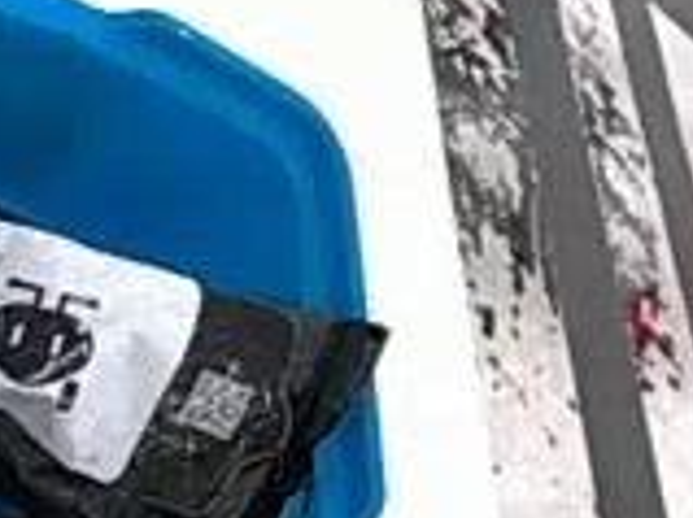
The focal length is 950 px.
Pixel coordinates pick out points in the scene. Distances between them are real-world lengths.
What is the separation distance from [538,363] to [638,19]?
1.80 m

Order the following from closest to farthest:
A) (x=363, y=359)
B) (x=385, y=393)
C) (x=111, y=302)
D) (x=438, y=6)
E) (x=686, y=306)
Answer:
(x=111, y=302)
(x=363, y=359)
(x=385, y=393)
(x=438, y=6)
(x=686, y=306)

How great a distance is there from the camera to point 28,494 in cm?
20.7

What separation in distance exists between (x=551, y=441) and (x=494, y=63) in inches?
38.41

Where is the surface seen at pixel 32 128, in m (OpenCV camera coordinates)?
(-0.085, -0.036, 0.248)

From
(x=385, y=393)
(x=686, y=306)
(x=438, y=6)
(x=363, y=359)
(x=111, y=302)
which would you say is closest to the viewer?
(x=111, y=302)

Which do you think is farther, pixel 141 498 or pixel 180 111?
pixel 180 111

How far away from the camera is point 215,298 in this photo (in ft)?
0.72

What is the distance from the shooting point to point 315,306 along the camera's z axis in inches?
10.20

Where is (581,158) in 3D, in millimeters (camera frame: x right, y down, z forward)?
(599, -261, 2719)

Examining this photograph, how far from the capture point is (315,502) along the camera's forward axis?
234mm

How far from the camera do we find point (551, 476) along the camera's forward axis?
202.5 centimetres

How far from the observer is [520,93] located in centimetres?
257.6

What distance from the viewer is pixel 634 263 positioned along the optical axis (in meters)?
2.74

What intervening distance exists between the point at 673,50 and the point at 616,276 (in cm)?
138.2

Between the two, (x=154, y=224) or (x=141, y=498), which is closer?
(x=141, y=498)

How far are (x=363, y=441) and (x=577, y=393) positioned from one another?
2.07 meters

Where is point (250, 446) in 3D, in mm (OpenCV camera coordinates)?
(-22, 43, 216)

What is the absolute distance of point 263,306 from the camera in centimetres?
22.8

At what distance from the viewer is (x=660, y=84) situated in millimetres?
3432

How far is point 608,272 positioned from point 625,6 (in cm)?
126.0

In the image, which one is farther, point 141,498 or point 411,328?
point 411,328

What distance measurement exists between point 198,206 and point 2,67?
0.238ft
